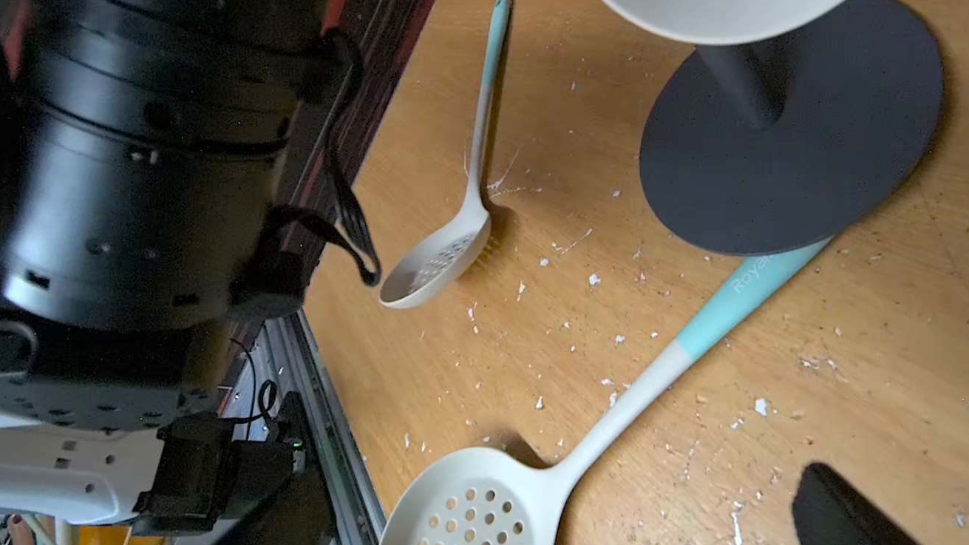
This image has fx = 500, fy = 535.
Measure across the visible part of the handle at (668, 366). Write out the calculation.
Physical size ~ 15.9 cm
Edges: (561, 472), (786, 252)
Apparent size = sqrt((786 - 561)**2 + (472 - 252)**2) = 315 px
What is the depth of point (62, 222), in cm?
11.2
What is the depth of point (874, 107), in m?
0.216
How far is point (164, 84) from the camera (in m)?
0.106
